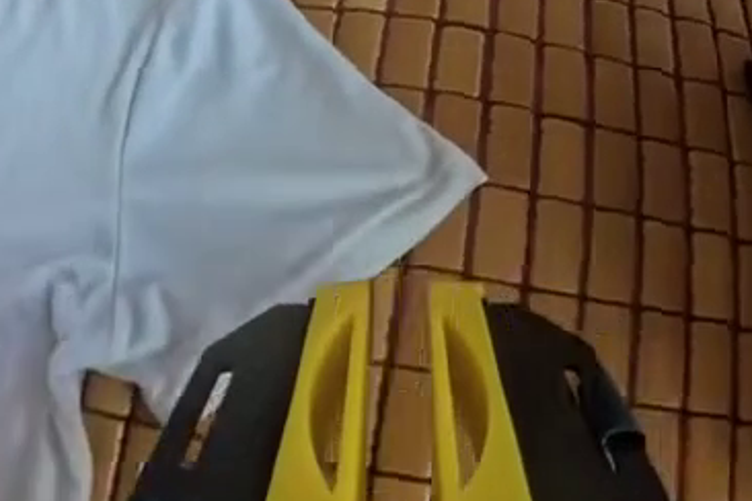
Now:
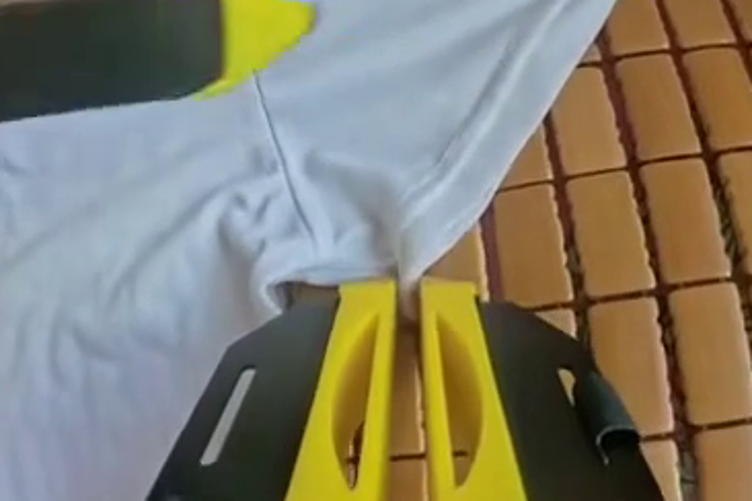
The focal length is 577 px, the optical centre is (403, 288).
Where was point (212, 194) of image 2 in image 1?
[52, 256]
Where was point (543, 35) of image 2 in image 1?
[364, 233]
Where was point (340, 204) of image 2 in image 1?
[153, 313]
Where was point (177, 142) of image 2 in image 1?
[36, 188]
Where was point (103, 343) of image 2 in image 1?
out of view
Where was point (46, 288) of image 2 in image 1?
out of view
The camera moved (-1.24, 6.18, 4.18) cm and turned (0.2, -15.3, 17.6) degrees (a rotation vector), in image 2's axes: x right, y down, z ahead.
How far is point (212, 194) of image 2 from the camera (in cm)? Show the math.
Same point in image 1: (52, 256)
Lens distortion: too large to triangulate
Depth ≈ 22.4 cm
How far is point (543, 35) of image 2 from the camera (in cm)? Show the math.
Same point in image 1: (364, 233)
Lens distortion: too large to triangulate
Depth ≈ 19.4 cm
